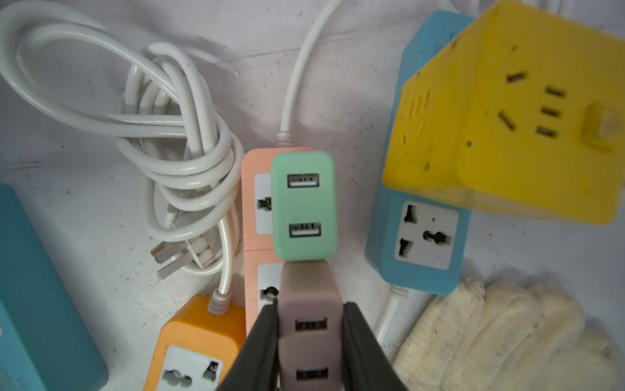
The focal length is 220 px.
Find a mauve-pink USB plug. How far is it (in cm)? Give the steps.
Location: (309, 325)
Edges: (279, 325), (340, 325)
Span in the image = 340 - 279 = 61 px
Real span ~ 2.4 cm
Depth = focal length * real span / span in the image = 220 * 2.4 / 61 = 8.7 cm
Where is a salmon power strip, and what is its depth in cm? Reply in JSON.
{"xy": [253, 162], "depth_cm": 13.0}
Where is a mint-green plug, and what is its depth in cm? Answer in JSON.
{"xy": [304, 203], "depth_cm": 8.5}
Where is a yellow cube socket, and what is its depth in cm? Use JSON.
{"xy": [507, 111], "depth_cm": 7.0}
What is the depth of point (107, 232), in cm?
16.2
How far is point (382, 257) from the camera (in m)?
0.132
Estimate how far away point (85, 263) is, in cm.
16.1
